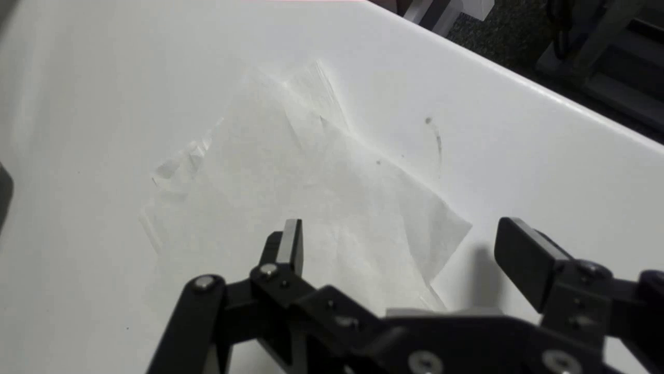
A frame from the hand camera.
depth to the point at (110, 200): 29 centimeters
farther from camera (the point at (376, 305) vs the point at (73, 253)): The point at (73, 253)
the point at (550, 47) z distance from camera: 85 centimeters
